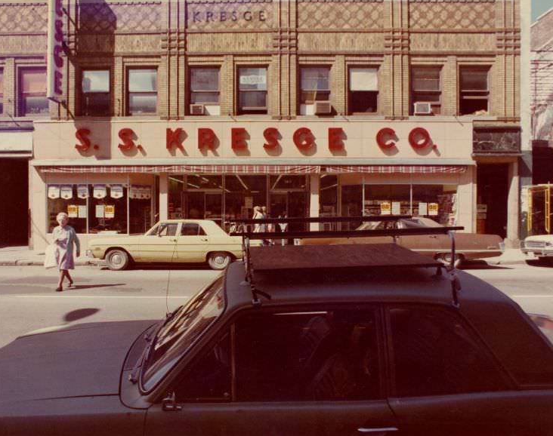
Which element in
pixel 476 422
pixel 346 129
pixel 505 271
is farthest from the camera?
pixel 346 129

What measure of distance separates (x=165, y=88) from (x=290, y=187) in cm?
615

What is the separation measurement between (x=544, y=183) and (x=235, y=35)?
13248 millimetres

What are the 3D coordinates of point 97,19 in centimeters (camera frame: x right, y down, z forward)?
(-687, -762, 1916)

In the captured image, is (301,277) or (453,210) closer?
(301,277)

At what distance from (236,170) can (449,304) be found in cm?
1632

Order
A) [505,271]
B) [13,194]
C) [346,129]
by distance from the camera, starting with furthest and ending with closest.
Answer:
[13,194], [346,129], [505,271]

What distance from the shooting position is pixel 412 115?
63.3ft

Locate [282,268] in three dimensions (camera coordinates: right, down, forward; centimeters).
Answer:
(3, 28, 280)

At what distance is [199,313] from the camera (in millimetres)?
3061

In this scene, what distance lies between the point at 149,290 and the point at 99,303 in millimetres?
1619

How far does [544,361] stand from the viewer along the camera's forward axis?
255 cm

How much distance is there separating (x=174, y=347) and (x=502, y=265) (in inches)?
576

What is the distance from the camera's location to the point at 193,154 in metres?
19.1

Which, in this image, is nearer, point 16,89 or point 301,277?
point 301,277

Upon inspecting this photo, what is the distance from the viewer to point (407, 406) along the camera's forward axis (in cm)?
242

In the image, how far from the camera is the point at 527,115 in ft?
62.4

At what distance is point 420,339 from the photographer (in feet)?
8.49

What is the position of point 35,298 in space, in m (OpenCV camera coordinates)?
(-4.75, 1.59, 9.92)

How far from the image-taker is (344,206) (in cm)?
1941

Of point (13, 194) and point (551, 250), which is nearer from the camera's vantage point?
point (551, 250)

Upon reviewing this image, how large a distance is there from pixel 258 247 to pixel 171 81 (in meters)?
17.1

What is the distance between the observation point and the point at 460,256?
46.2ft
